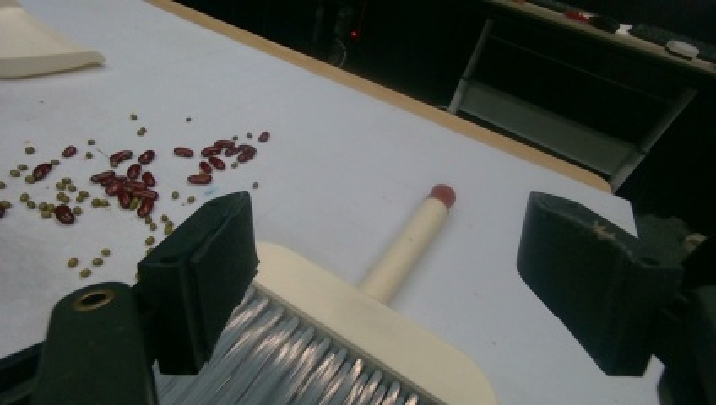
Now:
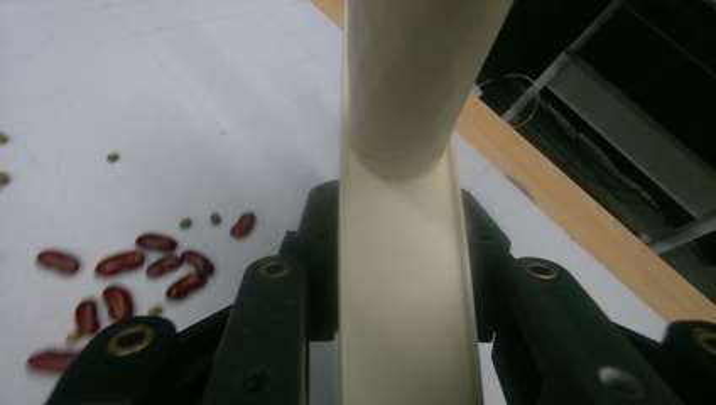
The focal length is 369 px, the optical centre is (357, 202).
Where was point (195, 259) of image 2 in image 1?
[245, 148]
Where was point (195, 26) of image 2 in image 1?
[202, 69]
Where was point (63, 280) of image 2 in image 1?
[187, 158]
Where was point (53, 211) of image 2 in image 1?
[169, 138]
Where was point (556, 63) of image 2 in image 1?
[459, 88]
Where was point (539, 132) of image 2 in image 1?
hidden
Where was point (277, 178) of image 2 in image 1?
[274, 120]
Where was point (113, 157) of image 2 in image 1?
[187, 119]
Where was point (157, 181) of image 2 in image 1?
[213, 126]
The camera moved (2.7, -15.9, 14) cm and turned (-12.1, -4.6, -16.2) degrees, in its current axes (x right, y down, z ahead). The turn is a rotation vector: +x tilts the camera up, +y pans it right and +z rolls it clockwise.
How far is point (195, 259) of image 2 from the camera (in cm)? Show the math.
Same point in image 1: (245, 148)
Lens distortion: small
With the camera's turn undone = (245, 148) rotated by (12.1, 4.6, 16.2) degrees = (302, 40)
Disparity in y = 40 - 259 = -219 px
Pixels from centre = 40 - 202 = -162 px
Depth = (focal length · move down - pixels from centre · move ahead) / disparity = (369 · (-15.9) - (-162) · 14) / (-219) = (-5867.1 - (-2268)) / (-219) = -3599.1 / (-219) = 16.4 cm
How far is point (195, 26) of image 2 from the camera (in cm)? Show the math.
Same point in image 1: (202, 69)
Lens distortion: small
With the camera's turn undone = (202, 69) rotated by (12.1, 4.6, 16.2) degrees = (278, -61)
Disparity in y = -61 - 26 = -87 px
Pixels from centre = -61 - 202 = -263 px
Depth = (focal length · move down - pixels from centre · move ahead) / disparity = (369 · (-15.9) - (-263) · 14) / (-87) = (-5867.1 - (-3682)) / (-87) = -2185.1 / (-87) = 25.1 cm
